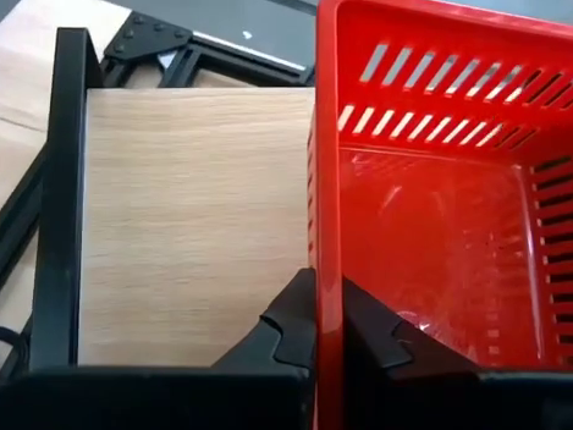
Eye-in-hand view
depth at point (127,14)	38.9 cm
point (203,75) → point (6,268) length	23.5 cm
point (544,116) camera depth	16.9 cm
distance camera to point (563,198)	18.6 cm
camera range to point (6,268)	27.2 cm
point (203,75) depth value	38.5 cm
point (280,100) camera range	21.3 cm
